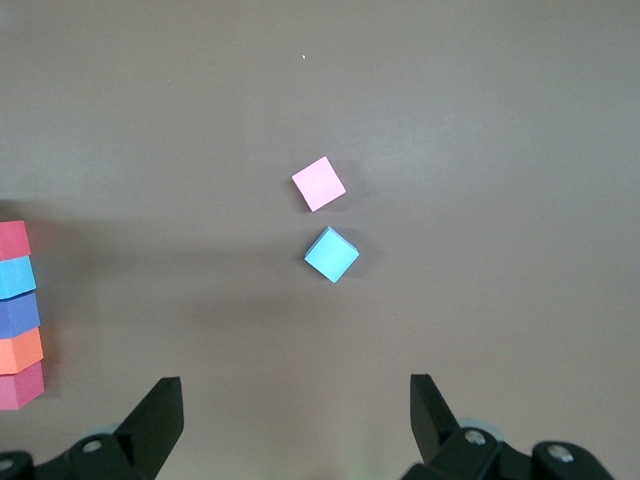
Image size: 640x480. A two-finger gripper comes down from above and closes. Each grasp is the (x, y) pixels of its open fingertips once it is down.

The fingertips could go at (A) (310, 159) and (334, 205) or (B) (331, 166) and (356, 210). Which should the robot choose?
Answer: A

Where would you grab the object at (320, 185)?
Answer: [[298, 196], [341, 171]]

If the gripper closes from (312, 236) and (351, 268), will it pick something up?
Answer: Yes

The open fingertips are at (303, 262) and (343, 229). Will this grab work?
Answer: Yes

